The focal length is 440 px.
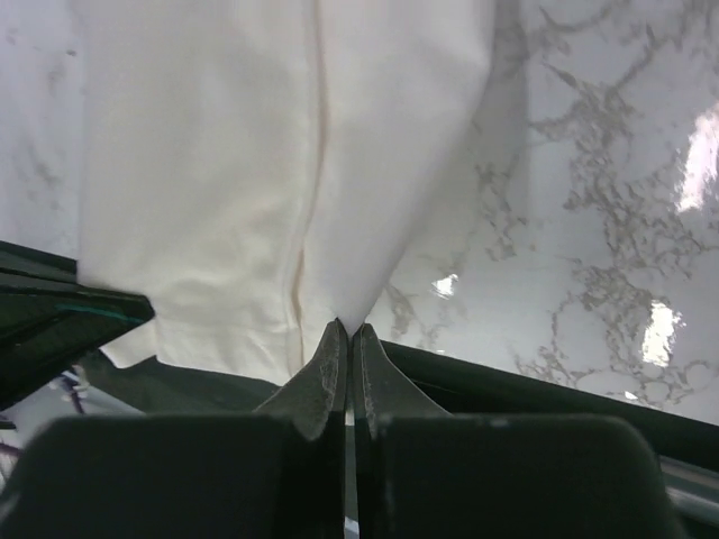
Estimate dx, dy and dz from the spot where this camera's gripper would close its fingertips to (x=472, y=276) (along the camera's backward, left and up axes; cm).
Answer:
(-5.2, -5.5, 1.8)

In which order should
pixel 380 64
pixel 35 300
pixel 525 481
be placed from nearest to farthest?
pixel 525 481 < pixel 380 64 < pixel 35 300

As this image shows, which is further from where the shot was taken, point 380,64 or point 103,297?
point 103,297

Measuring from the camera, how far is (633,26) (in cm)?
14.1

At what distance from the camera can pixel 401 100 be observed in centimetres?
17.3

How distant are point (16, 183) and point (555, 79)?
46.5 cm

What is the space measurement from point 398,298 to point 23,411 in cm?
64.1

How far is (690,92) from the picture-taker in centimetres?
14.0

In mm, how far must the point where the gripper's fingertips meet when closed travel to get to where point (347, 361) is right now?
42

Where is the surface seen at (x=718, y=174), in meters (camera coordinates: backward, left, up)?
(-0.143, -0.119, 0.032)

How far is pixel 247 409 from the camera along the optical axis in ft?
1.07

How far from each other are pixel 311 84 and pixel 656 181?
0.14 metres

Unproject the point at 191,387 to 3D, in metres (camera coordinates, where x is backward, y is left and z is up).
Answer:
(-0.360, 0.136, -0.096)

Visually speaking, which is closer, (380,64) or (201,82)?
(380,64)

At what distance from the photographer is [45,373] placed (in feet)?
0.68

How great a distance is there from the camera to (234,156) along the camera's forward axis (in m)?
0.21

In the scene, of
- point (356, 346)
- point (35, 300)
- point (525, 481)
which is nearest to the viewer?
point (525, 481)

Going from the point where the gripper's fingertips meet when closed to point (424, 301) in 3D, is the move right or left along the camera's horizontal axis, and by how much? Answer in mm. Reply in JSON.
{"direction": "right", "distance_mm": 35}

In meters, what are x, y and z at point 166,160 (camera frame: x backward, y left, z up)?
(-0.218, 0.095, 0.055)

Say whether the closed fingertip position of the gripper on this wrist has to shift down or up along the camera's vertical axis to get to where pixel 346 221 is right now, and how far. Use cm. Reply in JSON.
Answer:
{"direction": "up", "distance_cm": 4.2}

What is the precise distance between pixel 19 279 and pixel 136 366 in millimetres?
226

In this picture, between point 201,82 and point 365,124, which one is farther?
point 201,82

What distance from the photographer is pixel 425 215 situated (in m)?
0.20

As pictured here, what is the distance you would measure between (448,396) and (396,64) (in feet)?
0.54

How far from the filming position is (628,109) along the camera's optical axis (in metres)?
0.15

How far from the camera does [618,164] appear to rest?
6.17 inches
